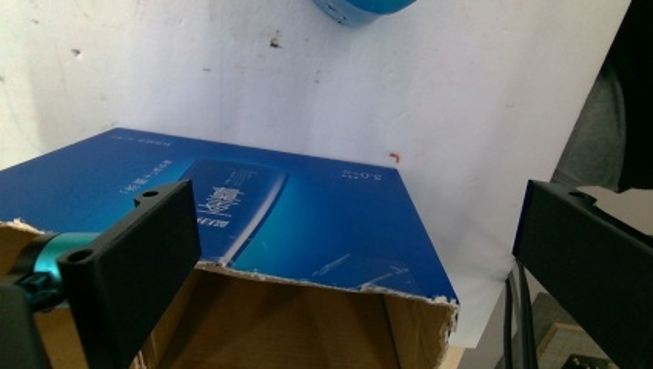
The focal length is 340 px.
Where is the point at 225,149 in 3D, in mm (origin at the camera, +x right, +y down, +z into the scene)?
(-82, -28, 270)

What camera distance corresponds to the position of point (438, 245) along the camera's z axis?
0.330m

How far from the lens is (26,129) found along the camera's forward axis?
0.925 feet

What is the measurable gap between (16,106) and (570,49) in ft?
1.470

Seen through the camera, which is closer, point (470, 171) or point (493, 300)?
point (470, 171)

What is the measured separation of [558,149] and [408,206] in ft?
0.544

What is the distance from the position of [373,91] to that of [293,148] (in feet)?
0.270

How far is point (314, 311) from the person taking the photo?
25.3 cm

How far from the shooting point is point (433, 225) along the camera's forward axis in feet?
1.052

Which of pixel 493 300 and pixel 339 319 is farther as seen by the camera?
pixel 493 300

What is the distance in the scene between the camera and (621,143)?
1.177ft

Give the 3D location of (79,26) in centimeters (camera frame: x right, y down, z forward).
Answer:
(-18.7, -12.0, 25.1)

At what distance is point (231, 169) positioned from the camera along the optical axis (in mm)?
233

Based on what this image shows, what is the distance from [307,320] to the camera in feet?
0.800

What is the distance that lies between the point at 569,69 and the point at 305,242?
25.5 cm

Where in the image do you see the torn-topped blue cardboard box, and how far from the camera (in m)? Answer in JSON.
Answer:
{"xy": [293, 223], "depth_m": 0.182}

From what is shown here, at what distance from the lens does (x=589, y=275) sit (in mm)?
75
